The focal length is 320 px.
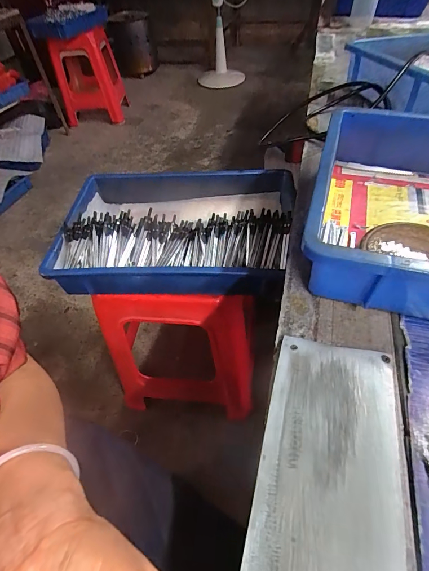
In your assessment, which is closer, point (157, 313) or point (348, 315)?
point (348, 315)

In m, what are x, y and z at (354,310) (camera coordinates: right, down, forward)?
(0.137, 0.024, 0.312)

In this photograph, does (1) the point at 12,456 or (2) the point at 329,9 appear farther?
(2) the point at 329,9

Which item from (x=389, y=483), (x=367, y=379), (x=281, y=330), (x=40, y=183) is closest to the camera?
(x=389, y=483)

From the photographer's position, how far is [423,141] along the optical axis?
430 millimetres

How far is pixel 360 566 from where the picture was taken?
19.0 cm

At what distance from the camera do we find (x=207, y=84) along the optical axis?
6.203ft

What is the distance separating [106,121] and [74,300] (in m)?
1.27

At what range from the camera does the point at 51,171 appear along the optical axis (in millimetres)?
1696

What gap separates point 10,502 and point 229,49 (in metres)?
2.74

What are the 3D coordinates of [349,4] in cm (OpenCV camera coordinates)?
(42.5, -88.6, 100.0)

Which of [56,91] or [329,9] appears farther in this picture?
[56,91]

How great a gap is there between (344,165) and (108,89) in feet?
5.82

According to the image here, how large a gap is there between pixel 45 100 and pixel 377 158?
6.153 feet

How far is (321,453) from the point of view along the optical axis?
0.750ft

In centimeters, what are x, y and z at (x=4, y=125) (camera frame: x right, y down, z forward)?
(-114.2, -87.2, 171.7)

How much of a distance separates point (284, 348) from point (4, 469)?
227 millimetres

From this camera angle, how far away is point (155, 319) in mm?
587

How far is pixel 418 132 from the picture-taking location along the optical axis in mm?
422

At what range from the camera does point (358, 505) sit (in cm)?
20.7

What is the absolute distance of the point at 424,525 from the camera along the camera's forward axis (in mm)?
205

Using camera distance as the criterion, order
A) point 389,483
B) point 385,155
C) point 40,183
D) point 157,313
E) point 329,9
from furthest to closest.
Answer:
point 40,183
point 329,9
point 157,313
point 385,155
point 389,483

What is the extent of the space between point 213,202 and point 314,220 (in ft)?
1.40
